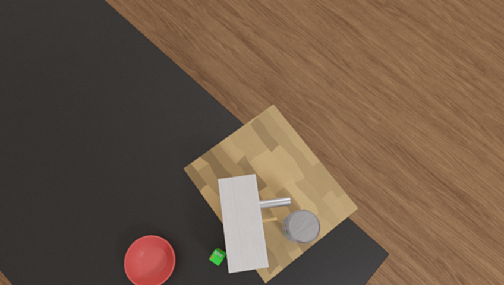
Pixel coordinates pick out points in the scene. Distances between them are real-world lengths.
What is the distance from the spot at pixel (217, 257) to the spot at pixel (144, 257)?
approx. 7.3 inches
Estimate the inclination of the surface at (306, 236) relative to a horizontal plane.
approx. 0°
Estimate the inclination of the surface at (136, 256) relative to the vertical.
approx. 49°
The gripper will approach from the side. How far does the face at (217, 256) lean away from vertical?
approx. 90°
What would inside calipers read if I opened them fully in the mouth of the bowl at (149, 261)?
approx. 4.0 inches
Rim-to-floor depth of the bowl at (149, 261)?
approx. 1.5 inches
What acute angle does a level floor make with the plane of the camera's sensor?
approx. 14°
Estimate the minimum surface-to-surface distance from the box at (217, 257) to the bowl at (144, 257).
approx. 3.0 inches
